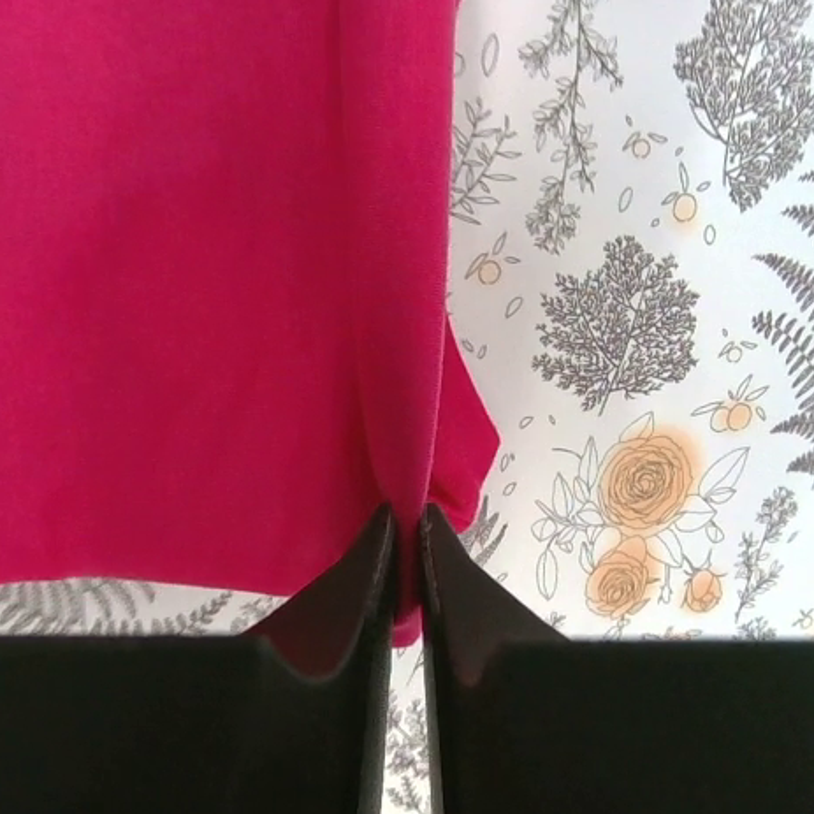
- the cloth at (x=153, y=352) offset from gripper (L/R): Left 6.6 cm
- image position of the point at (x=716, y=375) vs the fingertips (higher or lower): Higher
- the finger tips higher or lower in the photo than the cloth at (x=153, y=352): Lower
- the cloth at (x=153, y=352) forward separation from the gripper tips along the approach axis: 4.8 cm
